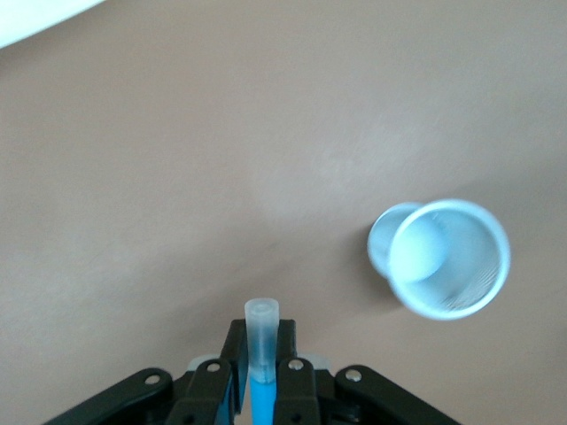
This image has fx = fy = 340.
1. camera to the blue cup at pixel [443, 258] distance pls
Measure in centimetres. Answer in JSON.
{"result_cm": 34}
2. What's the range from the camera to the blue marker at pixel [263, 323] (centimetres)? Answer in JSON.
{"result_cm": 15}
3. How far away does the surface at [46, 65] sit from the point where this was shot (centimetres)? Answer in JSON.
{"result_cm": 37}
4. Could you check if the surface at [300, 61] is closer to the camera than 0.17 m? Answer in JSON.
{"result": false}
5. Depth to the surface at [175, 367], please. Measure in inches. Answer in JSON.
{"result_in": 15}
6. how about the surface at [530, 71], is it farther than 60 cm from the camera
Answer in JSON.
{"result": false}
